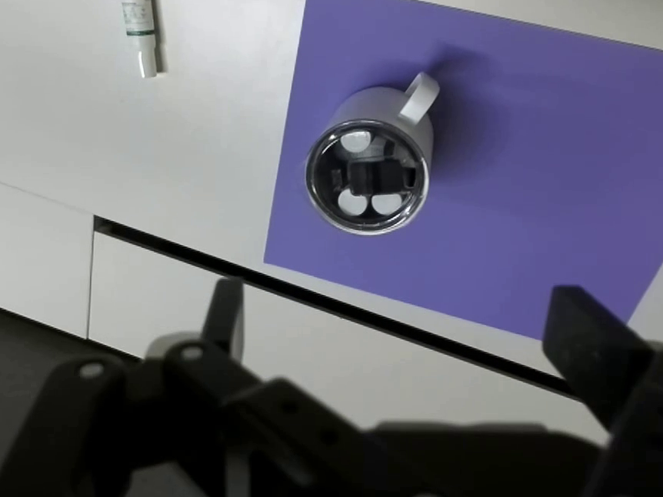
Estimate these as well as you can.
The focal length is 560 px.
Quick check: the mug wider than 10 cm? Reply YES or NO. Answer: NO
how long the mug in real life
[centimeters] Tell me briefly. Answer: It's 11 cm long.
